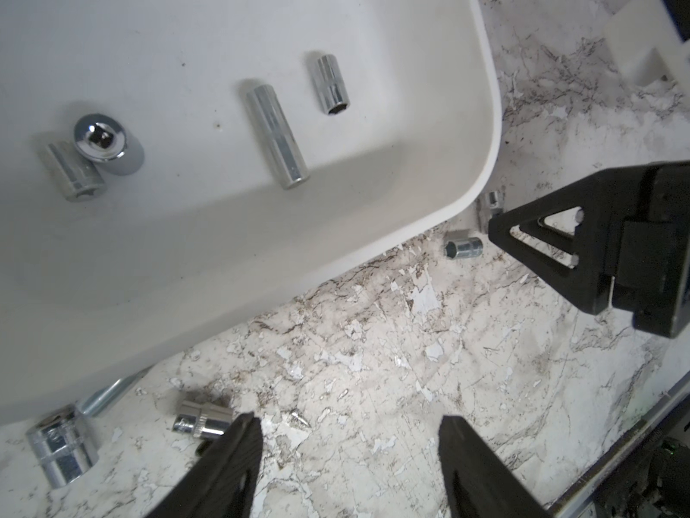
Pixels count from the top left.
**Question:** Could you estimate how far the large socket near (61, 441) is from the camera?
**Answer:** 12.4 centimetres

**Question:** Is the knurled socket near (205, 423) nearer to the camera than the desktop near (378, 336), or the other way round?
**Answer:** the knurled socket

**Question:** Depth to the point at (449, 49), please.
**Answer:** 15.0 centimetres

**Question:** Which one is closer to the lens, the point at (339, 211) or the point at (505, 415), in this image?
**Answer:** the point at (339, 211)

